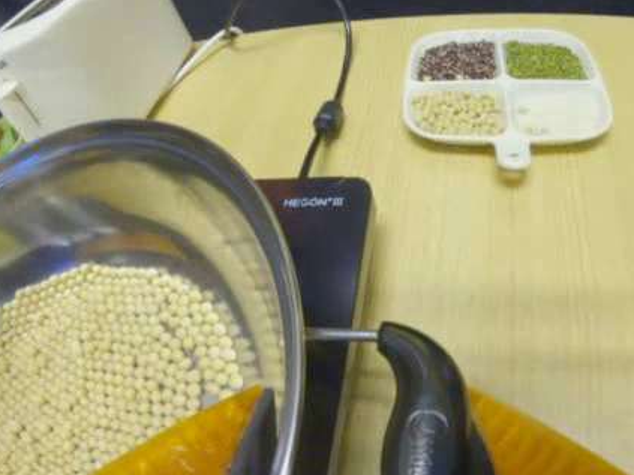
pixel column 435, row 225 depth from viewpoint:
30 cm
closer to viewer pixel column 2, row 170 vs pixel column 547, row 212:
pixel column 2, row 170
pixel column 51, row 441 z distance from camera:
18 cm
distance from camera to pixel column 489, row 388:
23 cm
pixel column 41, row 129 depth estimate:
37 cm
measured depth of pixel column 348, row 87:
41 cm
